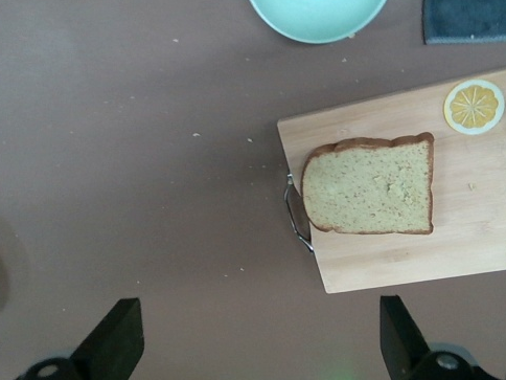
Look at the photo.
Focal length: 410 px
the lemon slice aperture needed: 6 centimeters
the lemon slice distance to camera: 41 centimeters
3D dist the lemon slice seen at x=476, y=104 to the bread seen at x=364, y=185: 14 centimeters
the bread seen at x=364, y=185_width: 14 centimeters
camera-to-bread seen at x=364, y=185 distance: 44 centimeters
